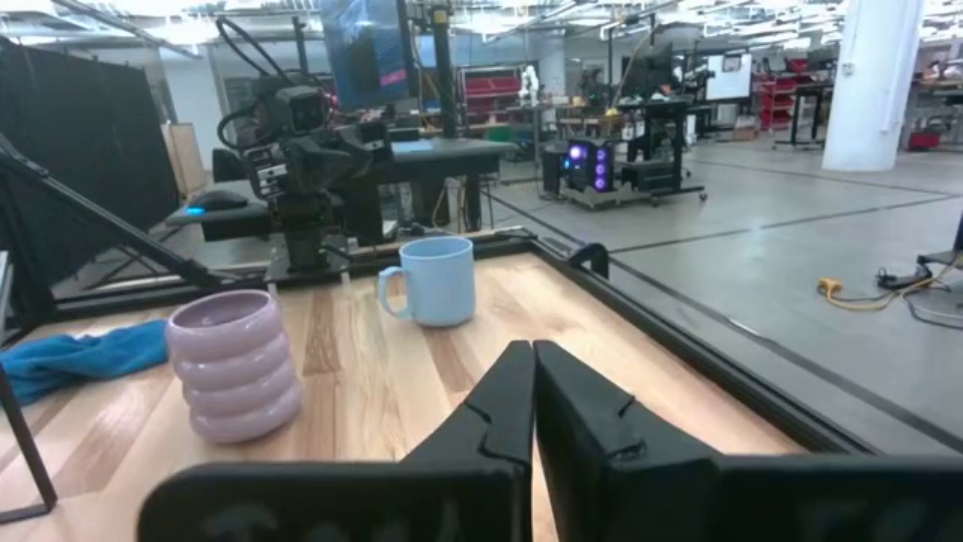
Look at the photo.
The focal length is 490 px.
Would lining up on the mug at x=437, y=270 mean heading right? No.
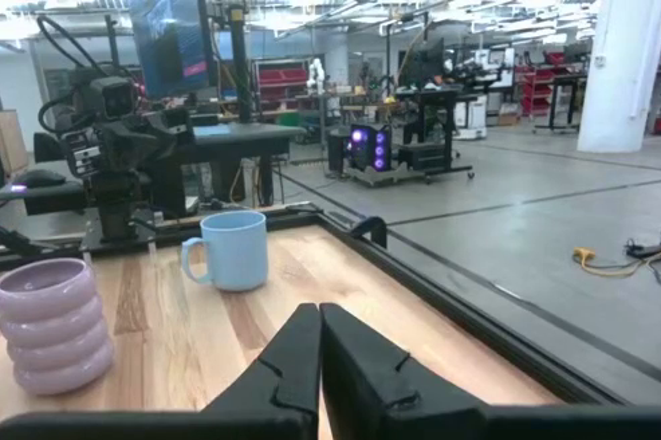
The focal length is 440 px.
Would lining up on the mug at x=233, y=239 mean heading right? No.
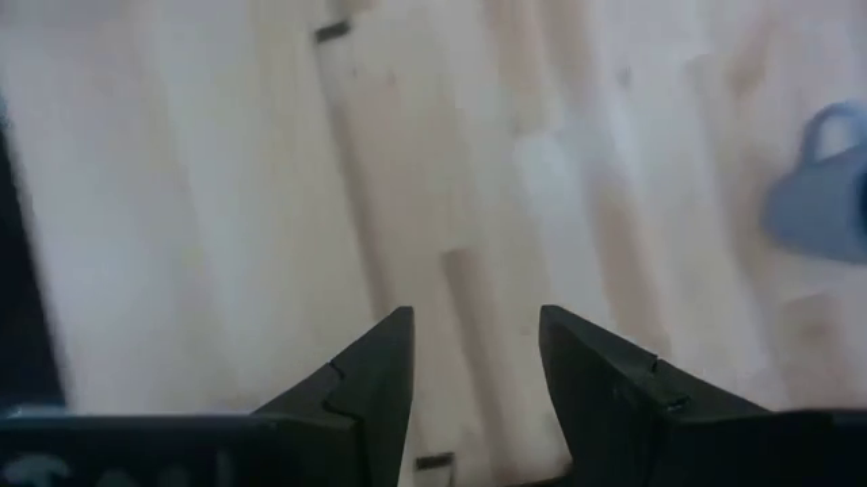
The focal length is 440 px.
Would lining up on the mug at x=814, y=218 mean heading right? Yes.
